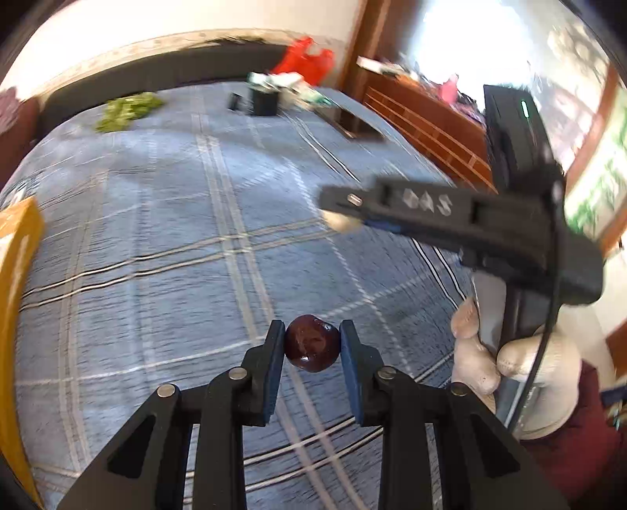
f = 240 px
Q: From where this photo was taken, how far away is the blue plaid cloth at (156, 235)? Report lengths in centimetres. Tell me briefly.
A: About 17.1 cm from the camera.
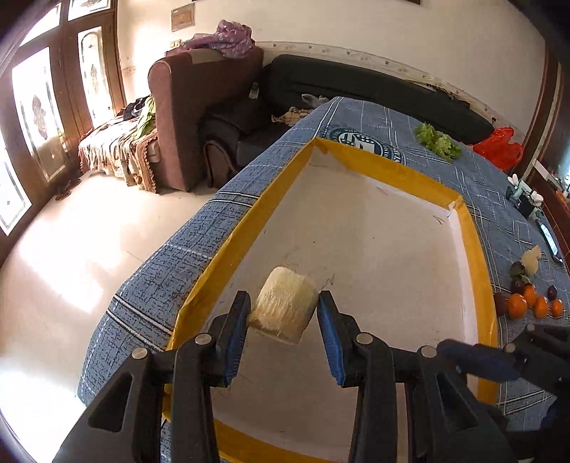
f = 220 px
Q: From where this photo was taken, how far away is the brown armchair at (199, 107)? Report lengths in centimetres. Tell me briefly.
A: About 101.6 cm from the camera.
